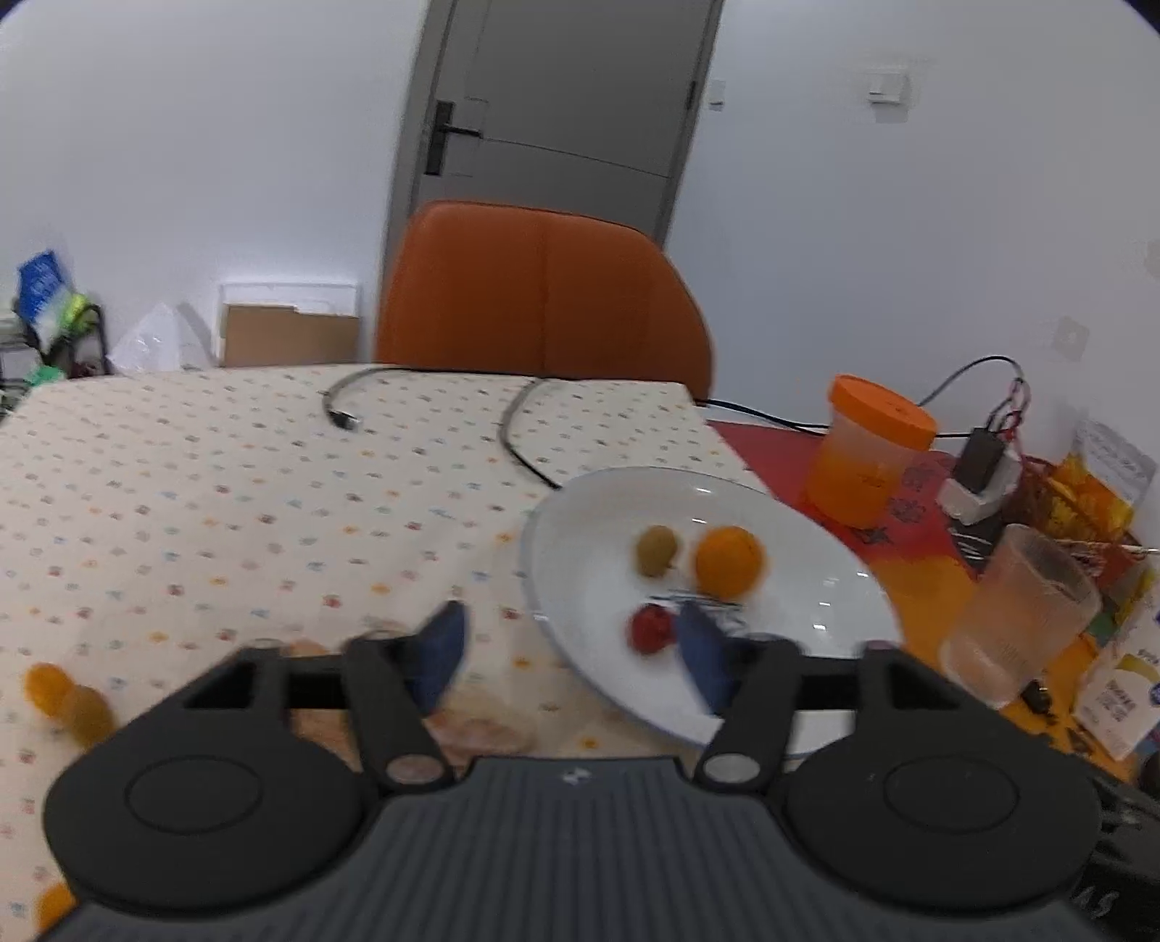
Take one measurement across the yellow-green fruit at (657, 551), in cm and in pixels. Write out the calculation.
Actual size ≈ 3.0 cm
Edges: (657, 525), (657, 577)
Size in the image = 577 − 525 = 52 px
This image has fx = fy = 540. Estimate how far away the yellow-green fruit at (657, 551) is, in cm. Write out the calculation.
Depth = focal length × actual size / size in the image = 540 × 3.0 / 52 = 31.2 cm
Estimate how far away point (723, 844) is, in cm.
4.6
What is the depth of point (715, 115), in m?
1.350
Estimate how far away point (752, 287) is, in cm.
126.9
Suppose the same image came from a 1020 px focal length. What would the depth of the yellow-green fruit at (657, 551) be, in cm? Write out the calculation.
Depth = focal length × actual size / size in the image = 1020 × 3.0 / 52 = 58.8 cm
